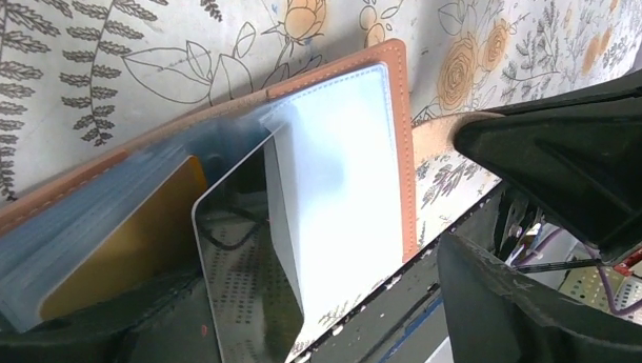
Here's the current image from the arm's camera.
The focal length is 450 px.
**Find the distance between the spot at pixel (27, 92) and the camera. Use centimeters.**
Approximately 10.0 centimeters.

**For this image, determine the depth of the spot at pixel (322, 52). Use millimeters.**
Close to 159 millimeters.

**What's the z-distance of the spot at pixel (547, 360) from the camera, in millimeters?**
The spot at pixel (547, 360) sits about 66 millimeters away.

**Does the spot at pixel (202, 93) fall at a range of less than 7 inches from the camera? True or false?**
True.

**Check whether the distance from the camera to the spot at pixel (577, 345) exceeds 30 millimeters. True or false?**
True.

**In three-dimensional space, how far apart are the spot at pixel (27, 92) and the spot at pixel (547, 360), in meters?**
It comes to 0.113 meters.

